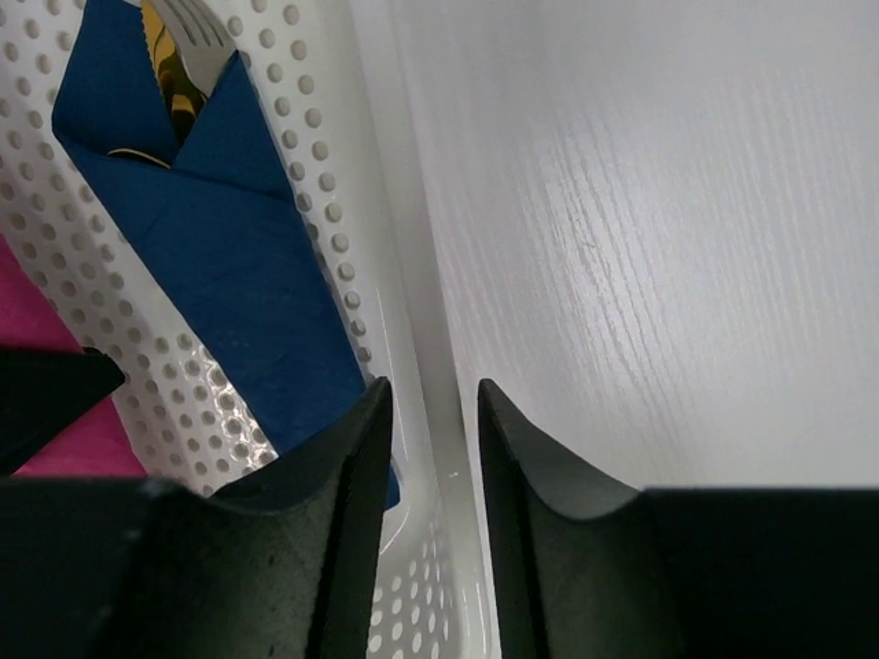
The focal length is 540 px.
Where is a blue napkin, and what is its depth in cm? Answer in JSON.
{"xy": [212, 223], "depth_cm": 19.9}
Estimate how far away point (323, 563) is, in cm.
6.6
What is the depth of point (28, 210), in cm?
21.3
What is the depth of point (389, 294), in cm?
22.1
